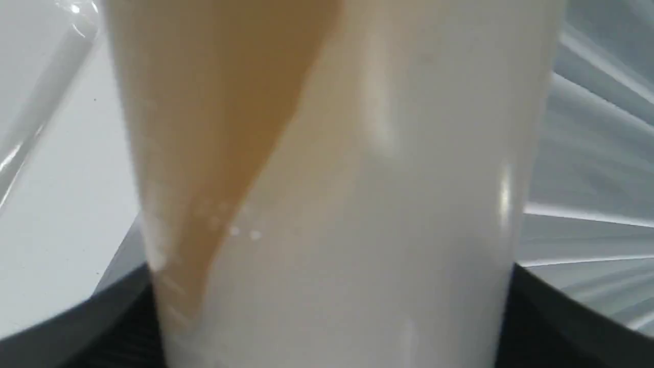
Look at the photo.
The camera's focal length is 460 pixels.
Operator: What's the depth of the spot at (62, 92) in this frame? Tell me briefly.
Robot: Somewhere near 30.1 cm.
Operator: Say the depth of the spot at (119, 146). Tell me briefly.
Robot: About 38.3 cm.
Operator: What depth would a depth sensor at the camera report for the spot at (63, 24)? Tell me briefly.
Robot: 27.1 cm, roughly.
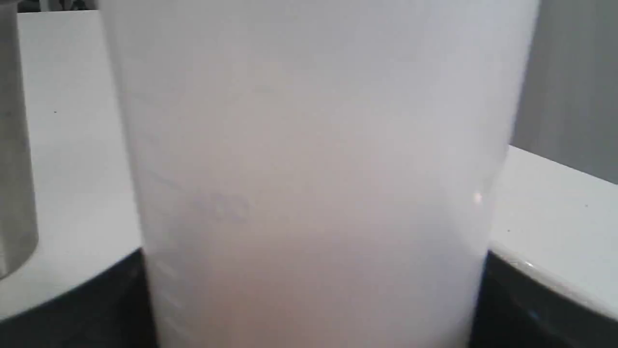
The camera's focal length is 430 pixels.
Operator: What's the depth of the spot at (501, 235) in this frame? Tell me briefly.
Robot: Somewhere near 27.7 cm.
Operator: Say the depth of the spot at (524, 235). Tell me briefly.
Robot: About 28.2 cm.
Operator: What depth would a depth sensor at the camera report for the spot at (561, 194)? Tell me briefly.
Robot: 34.2 cm, roughly.
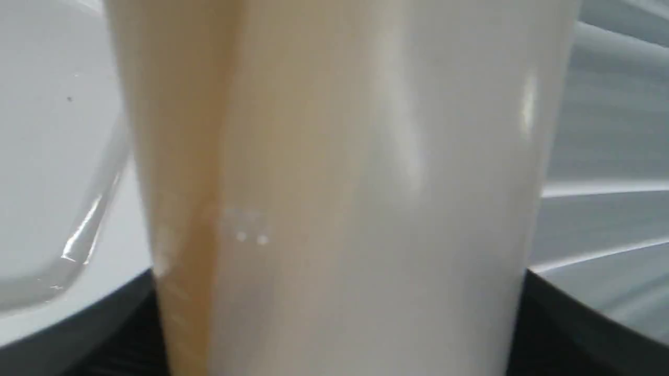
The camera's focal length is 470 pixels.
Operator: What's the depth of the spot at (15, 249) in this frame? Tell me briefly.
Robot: Somewhere near 27.4 cm.
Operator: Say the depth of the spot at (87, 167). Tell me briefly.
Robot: About 29.6 cm.
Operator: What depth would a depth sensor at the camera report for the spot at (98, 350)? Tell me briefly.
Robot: 7.1 cm, roughly.
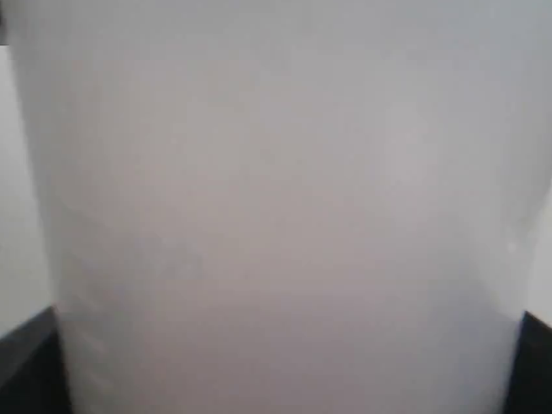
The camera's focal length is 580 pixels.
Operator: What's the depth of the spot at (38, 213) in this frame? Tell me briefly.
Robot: Somewhere near 28.9 cm.
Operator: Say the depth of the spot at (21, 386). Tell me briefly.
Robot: About 8.1 cm.
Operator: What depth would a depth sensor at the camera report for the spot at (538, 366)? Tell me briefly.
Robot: 8.6 cm, roughly.
